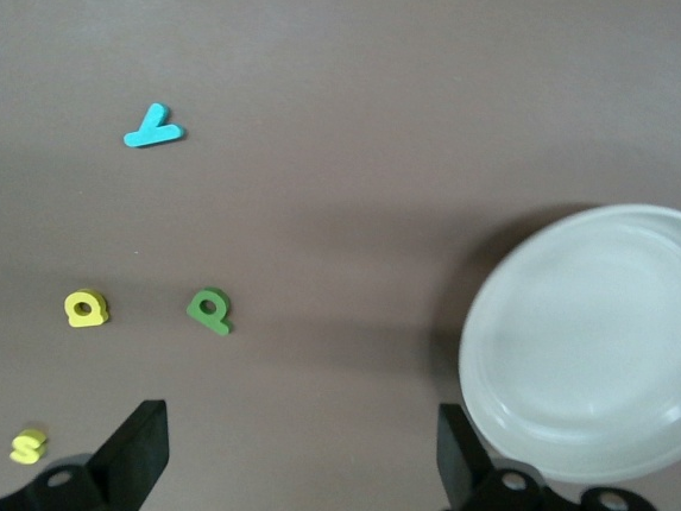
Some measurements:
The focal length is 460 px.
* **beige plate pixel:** (596, 339)
